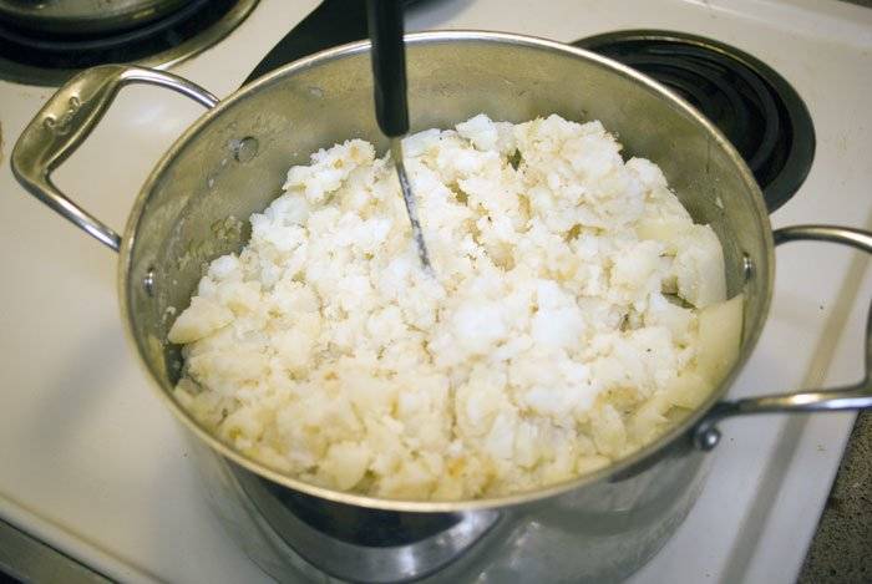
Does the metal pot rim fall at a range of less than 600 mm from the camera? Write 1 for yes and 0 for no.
1
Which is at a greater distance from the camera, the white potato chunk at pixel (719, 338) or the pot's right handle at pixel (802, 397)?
Out of the white potato chunk at pixel (719, 338) and the pot's right handle at pixel (802, 397), the one further from the camera is the white potato chunk.
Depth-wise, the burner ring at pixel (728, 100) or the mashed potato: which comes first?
Comparing how far the burner ring at pixel (728, 100) and the mashed potato are from the camera, the nearer is the mashed potato.
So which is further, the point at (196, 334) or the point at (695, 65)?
Of the point at (196, 334) and the point at (695, 65), the one sitting further away is the point at (695, 65).
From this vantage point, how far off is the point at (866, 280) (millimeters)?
The camera is separated from the point at (866, 280) by 551 mm.
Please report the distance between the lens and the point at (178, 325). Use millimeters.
The photo places the point at (178, 325) at a depth of 514 mm.
